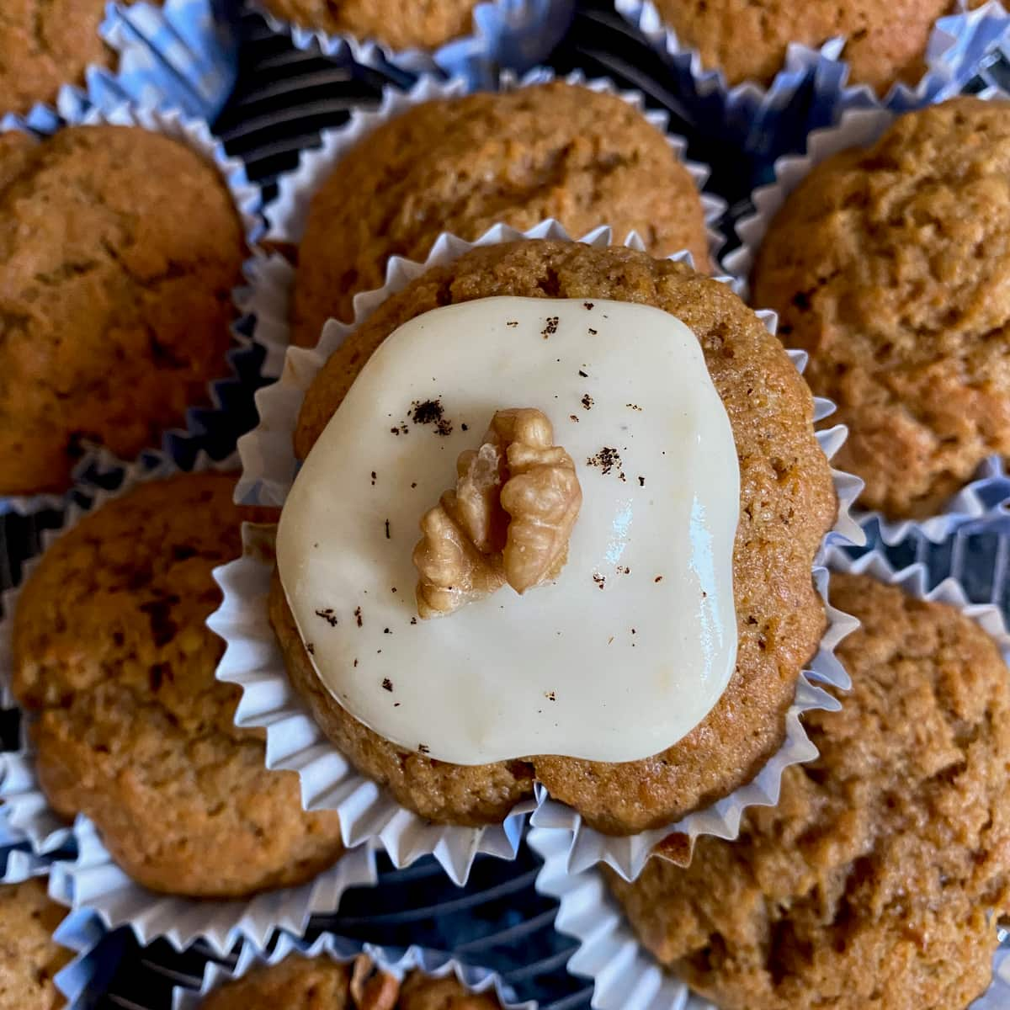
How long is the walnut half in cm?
2.3cm
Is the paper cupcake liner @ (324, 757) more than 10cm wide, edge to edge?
No
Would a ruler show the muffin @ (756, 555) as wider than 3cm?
Yes
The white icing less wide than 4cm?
No
